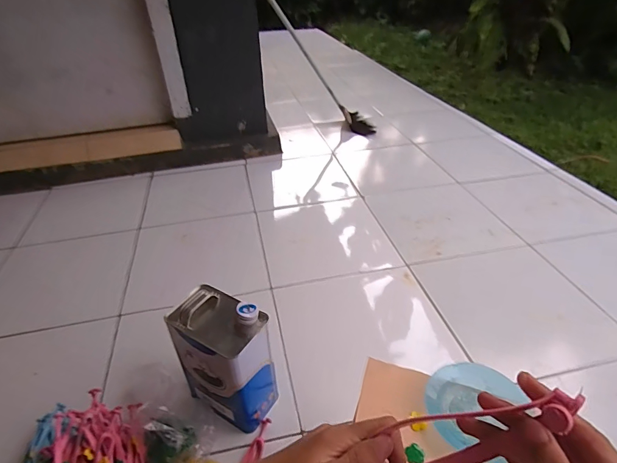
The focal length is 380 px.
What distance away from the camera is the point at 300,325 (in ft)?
3.384

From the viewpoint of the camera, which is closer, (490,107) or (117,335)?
(117,335)

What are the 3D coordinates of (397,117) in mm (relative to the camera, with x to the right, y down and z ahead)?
(498, -642, 2144)

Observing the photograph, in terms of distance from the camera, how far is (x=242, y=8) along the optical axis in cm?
136.0

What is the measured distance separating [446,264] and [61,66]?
150.6 cm

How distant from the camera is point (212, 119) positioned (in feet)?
5.025

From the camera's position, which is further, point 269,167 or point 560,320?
point 269,167

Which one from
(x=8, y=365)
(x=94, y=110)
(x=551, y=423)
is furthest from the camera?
(x=94, y=110)

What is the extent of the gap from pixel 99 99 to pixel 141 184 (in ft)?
1.292

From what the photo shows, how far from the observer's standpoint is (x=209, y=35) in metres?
1.389

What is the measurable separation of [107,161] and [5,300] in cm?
65.7

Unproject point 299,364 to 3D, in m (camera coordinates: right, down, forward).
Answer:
(-0.024, 0.353, 1.010)

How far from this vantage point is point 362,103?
220.3 centimetres

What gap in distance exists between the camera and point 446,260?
1.068 meters

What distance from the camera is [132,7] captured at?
4.512 feet

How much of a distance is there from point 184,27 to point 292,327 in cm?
111.5

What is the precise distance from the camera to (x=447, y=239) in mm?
1148

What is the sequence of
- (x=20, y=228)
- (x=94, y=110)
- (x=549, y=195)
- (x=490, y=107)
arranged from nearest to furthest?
(x=20, y=228) < (x=549, y=195) < (x=94, y=110) < (x=490, y=107)

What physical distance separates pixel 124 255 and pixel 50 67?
786 mm

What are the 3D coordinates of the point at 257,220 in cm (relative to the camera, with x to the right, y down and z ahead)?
(-17.3, -3.5, 127.1)

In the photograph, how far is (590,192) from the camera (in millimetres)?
1309

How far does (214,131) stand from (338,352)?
3.347 ft

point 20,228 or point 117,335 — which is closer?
point 117,335
